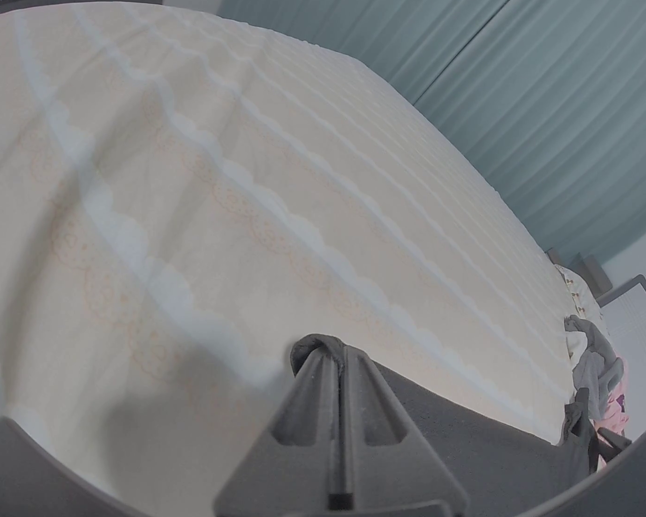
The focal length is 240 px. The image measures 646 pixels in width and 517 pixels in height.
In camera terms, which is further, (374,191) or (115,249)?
(374,191)

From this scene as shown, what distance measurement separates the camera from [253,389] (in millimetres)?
91

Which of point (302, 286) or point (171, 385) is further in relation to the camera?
point (302, 286)

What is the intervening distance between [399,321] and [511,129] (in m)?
1.446

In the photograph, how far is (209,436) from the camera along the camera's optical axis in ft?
0.242

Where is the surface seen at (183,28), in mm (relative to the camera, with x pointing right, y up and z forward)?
(-198, 301, 214)

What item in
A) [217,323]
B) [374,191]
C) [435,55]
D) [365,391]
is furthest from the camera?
[435,55]

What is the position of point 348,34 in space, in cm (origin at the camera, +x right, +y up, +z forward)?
(13.3, 130.0, 105.4)

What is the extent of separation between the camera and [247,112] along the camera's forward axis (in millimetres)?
186

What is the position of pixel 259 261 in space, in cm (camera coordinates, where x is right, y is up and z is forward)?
(-3.3, -0.2, 12.3)

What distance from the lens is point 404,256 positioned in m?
0.200

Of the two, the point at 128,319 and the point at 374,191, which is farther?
the point at 374,191

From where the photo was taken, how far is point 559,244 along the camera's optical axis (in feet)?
3.823

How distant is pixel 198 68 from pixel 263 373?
0.262 metres

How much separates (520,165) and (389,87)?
0.888 meters

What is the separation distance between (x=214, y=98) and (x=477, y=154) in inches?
56.04

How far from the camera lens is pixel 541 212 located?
44.08 inches

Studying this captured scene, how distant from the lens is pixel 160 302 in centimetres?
8.7

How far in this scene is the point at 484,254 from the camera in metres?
0.331

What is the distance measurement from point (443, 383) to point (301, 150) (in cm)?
21.4

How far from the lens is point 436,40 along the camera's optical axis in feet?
2.881

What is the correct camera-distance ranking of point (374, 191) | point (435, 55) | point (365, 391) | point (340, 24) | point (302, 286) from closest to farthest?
point (365, 391)
point (302, 286)
point (374, 191)
point (435, 55)
point (340, 24)

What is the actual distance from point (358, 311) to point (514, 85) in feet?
4.880
